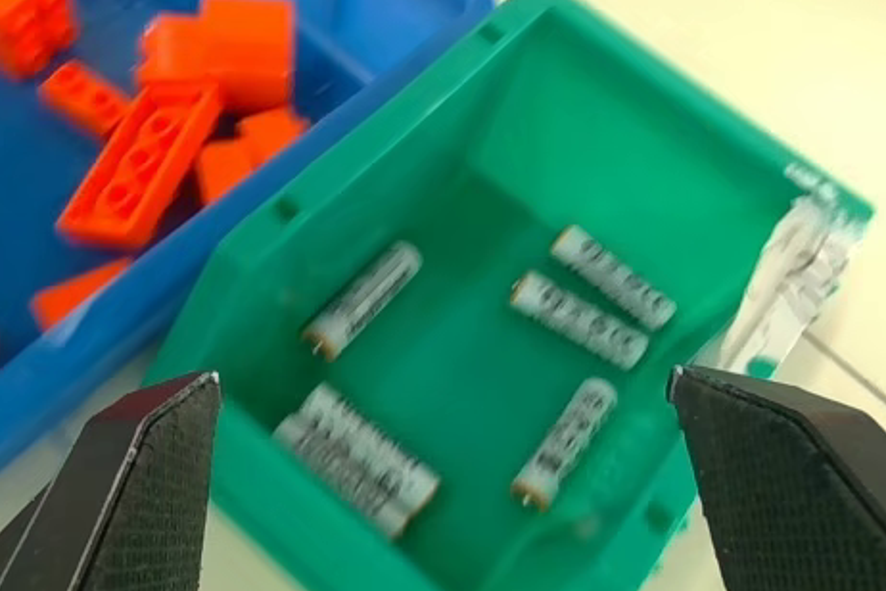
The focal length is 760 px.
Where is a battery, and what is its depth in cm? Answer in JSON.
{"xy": [344, 319], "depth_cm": 25.2}
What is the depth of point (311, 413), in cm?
23.7
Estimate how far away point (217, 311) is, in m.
0.186
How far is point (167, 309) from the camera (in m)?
0.195
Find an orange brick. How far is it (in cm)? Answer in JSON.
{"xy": [75, 93], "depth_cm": 26.7}
